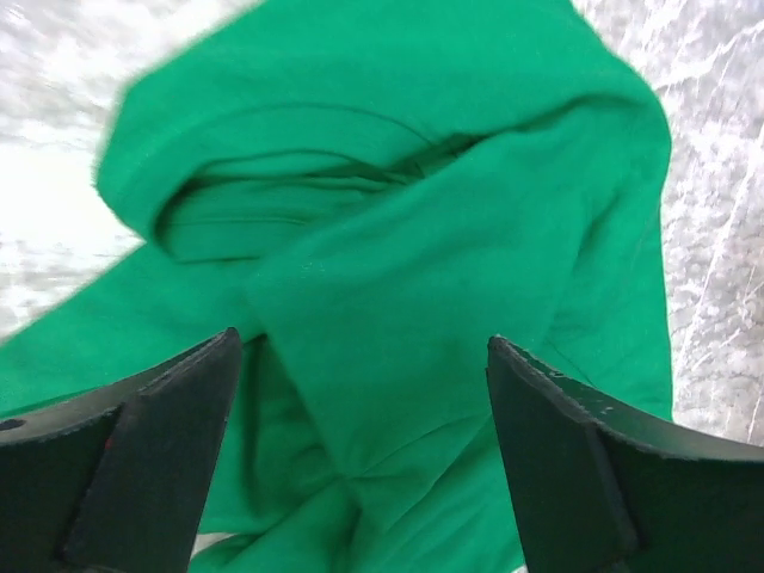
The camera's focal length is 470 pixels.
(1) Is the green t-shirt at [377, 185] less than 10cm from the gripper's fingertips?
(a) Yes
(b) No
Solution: a
